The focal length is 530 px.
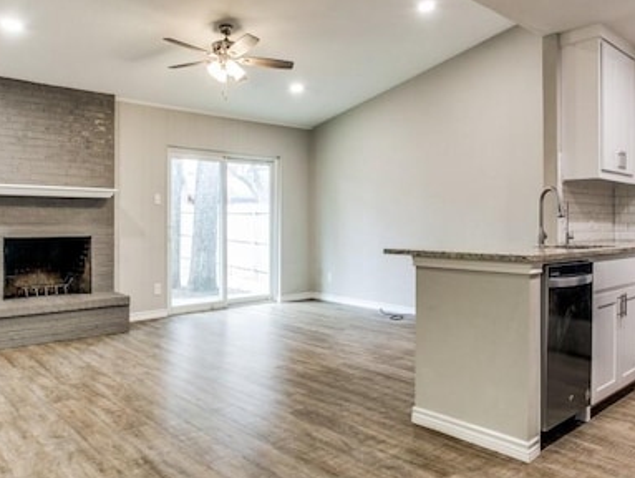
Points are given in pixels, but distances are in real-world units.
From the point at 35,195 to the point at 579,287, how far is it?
5276 mm

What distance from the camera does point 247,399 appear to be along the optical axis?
352cm

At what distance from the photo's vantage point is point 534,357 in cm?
248

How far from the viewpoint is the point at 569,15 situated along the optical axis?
350 cm

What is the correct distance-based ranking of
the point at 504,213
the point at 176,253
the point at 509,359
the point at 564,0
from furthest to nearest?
the point at 176,253
the point at 504,213
the point at 564,0
the point at 509,359

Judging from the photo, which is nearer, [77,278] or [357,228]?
[77,278]

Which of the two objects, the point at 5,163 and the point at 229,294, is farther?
the point at 229,294

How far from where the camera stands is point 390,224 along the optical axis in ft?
22.0

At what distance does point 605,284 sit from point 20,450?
332cm

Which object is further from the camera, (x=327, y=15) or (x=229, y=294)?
(x=229, y=294)

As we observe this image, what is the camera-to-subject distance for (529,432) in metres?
2.48

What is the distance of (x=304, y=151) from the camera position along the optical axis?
26.2 ft

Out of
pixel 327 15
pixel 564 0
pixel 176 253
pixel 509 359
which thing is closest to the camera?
pixel 509 359

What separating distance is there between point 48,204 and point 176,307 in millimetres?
1904

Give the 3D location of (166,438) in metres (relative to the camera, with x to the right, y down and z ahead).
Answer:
(-0.79, 1.06, 2.92)

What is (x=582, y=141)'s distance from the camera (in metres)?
3.74

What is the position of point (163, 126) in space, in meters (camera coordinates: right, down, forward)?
(-1.87, -1.39, 6.62)

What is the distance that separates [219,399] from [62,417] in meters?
0.91

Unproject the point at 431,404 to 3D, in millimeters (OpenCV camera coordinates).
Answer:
(641, 911, 2894)

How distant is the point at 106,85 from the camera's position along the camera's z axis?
5.89 metres

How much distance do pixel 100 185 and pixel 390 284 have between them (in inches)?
143

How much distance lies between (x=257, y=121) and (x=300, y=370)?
4.29 meters

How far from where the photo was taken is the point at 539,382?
8.26 feet
